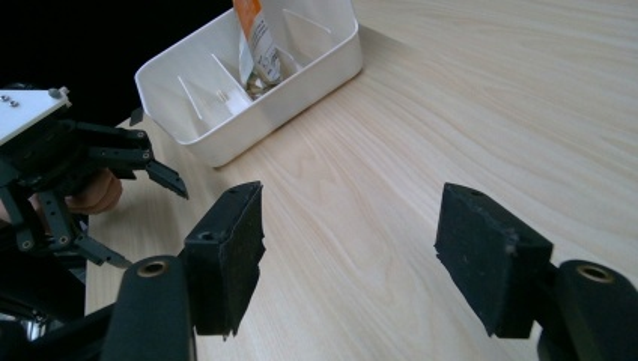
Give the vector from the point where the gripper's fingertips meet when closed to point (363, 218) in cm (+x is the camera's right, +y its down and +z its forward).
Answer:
(2.6, 2.4, 14.4)

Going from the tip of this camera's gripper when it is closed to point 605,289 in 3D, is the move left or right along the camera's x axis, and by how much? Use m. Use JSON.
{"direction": "right", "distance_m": 0.043}

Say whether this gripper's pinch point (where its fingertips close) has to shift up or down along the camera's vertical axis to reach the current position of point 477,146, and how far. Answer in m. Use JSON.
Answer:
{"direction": "up", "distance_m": 0.033}

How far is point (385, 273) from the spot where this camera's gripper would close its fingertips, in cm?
13.1

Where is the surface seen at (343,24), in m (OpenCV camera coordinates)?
(0.028, -0.174, 0.364)

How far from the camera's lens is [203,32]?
392mm

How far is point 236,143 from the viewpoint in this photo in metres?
0.34

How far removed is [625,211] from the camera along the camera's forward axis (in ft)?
0.64

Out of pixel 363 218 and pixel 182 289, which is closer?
pixel 182 289

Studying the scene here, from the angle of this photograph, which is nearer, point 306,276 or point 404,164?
point 306,276

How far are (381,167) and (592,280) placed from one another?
0.22 meters

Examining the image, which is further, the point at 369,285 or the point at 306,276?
the point at 306,276

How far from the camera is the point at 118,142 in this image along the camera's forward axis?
0.930 feet

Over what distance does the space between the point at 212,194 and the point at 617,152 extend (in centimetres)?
33.5

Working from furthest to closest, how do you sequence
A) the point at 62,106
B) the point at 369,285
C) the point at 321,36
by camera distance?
1. the point at 321,36
2. the point at 62,106
3. the point at 369,285

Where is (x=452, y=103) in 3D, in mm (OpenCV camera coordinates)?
(122, -70, 297)

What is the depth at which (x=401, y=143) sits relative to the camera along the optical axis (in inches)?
11.41

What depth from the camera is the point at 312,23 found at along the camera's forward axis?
1.198ft

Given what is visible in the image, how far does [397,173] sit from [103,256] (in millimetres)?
235

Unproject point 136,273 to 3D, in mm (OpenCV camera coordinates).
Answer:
(-36, 18, 65)

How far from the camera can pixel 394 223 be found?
245mm

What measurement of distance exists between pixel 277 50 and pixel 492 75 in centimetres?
21.5

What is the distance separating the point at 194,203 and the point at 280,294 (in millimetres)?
154

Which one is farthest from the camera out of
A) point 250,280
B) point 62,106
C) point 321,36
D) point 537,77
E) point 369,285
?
point 321,36

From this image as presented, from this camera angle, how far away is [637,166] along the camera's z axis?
20.7 centimetres

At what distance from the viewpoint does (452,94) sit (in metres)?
0.30

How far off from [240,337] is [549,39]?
371mm
